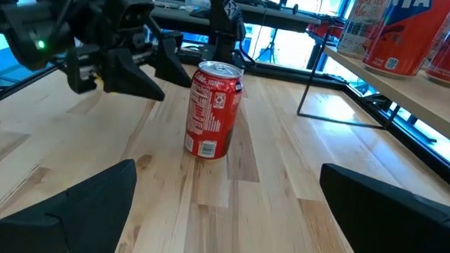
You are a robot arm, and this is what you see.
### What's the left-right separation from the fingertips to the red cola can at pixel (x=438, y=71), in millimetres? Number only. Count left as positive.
-291

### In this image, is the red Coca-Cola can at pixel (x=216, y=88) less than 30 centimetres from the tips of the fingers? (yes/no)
yes

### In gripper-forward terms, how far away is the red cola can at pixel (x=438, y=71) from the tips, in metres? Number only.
0.237

